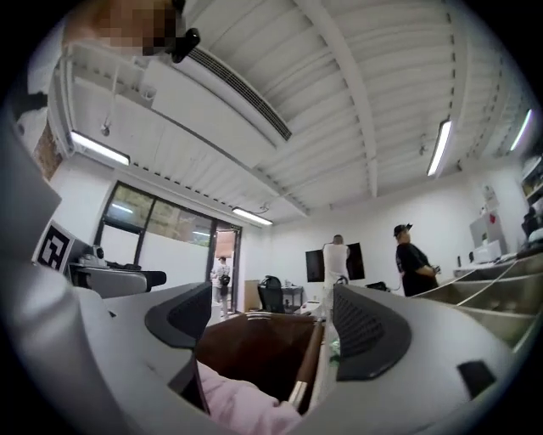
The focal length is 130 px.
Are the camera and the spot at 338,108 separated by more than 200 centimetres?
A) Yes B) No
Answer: B)
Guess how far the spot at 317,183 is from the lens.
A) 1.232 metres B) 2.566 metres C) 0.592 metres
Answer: B)
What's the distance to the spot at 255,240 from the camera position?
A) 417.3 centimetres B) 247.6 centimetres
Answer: A)
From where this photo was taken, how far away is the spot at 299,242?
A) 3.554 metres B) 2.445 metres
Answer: A)
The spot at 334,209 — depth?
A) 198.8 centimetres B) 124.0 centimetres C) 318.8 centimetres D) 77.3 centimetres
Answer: C)
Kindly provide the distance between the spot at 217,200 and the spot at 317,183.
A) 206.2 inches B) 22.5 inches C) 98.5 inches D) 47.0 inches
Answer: C)
